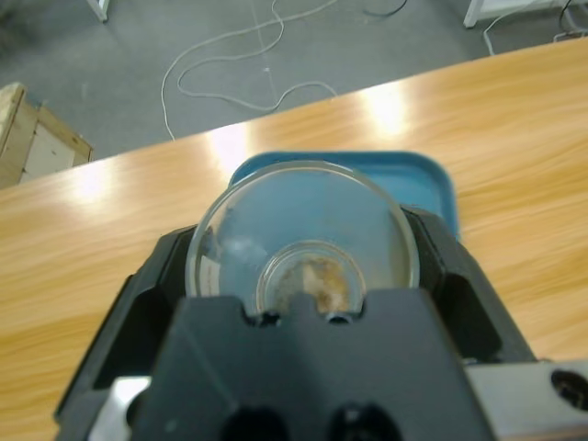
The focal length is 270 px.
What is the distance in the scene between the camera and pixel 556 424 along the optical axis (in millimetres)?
41

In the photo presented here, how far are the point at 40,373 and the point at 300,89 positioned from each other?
1.416 metres

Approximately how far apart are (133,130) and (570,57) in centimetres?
165.7

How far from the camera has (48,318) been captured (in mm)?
214

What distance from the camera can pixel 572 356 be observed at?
154mm

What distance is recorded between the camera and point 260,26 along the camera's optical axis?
1.569 metres

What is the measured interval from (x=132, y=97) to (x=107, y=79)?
303 mm

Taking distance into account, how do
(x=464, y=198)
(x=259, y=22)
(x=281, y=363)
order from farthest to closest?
1. (x=259, y=22)
2. (x=464, y=198)
3. (x=281, y=363)

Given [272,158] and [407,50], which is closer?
[272,158]

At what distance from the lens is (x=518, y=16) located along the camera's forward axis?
1.304 meters

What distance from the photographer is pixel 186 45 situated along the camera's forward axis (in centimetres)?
160.9

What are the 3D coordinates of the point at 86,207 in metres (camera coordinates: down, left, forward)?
(-0.029, 0.196, 0.249)

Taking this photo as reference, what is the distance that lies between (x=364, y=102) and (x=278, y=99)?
1.223 metres

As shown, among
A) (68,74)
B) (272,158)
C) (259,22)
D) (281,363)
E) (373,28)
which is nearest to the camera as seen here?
(281,363)

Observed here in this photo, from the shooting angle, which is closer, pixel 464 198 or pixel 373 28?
pixel 464 198

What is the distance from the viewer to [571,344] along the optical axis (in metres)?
0.157

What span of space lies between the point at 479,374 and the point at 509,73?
0.302 meters

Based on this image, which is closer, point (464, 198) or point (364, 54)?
point (464, 198)

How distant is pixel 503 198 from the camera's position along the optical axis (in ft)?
0.646

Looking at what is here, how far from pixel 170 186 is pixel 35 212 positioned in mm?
141

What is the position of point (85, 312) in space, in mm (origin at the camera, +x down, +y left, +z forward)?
(58, 167, 211)

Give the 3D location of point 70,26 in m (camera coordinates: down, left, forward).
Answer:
(-1.610, 1.746, 1.977)

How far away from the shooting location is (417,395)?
41mm
